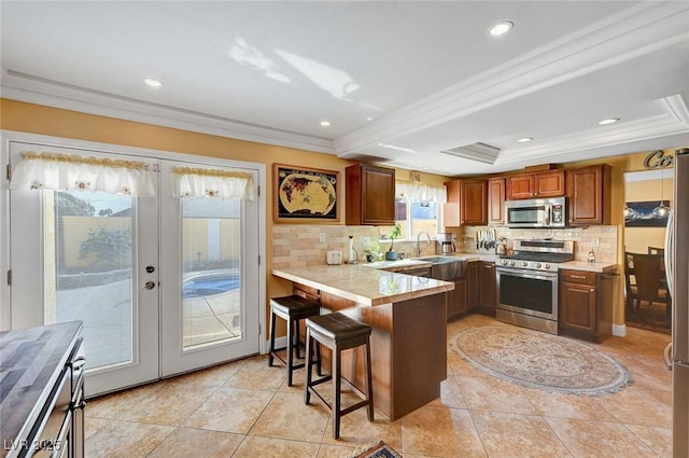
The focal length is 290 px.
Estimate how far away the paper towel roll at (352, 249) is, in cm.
398.3
